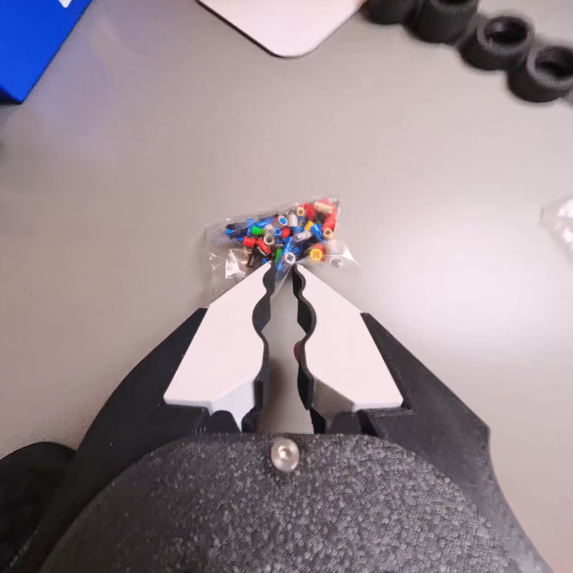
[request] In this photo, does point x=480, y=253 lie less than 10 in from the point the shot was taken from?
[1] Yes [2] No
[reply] 1
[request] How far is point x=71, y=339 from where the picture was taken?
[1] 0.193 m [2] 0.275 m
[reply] 1
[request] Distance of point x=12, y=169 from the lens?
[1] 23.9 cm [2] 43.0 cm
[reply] 1
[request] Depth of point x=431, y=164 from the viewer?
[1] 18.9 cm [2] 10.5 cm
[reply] 1
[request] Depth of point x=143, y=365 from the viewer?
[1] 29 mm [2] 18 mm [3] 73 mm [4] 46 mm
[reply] 3
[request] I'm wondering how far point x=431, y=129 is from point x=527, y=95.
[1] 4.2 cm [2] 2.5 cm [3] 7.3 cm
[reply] 3
